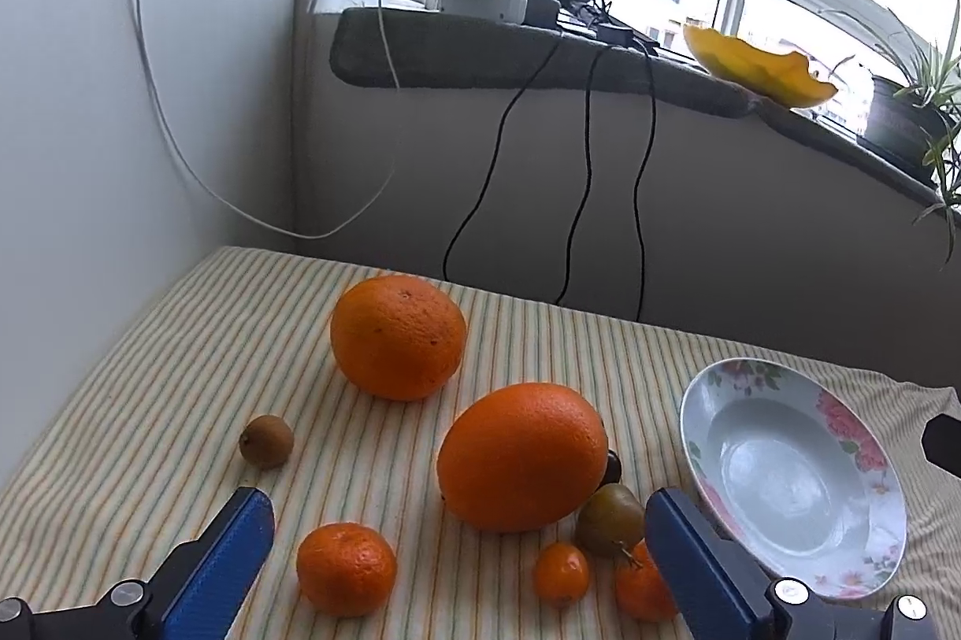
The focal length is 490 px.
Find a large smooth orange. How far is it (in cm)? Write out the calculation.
Pixel: (523, 456)
Edge pixels: (439, 485), (604, 430)
Size in the image = √((604 - 439)² + (485 - 430)²) = 174 px
Physical size ≈ 7.3 cm
Depth = focal length × physical size / size in the image = 490 × 7.3 / 174 = 20.6 cm
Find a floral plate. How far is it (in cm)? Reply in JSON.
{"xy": [790, 470], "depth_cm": 25.2}
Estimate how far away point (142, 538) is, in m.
0.177
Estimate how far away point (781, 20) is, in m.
0.819
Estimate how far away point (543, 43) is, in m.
0.378
